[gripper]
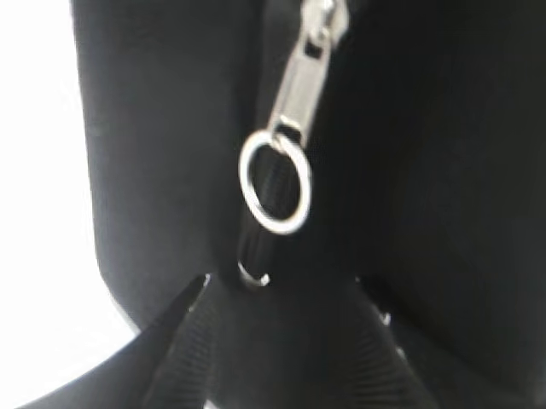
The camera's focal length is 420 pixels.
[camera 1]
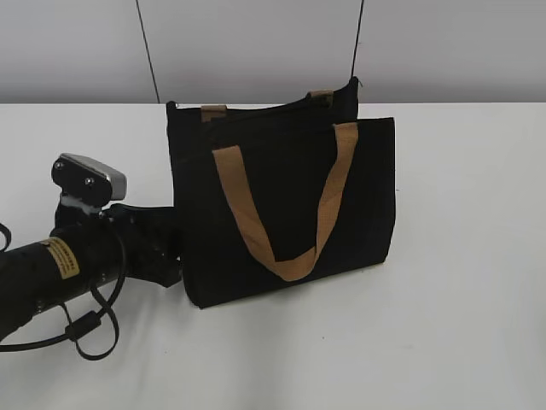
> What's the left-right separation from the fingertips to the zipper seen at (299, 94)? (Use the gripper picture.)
0.3 cm right
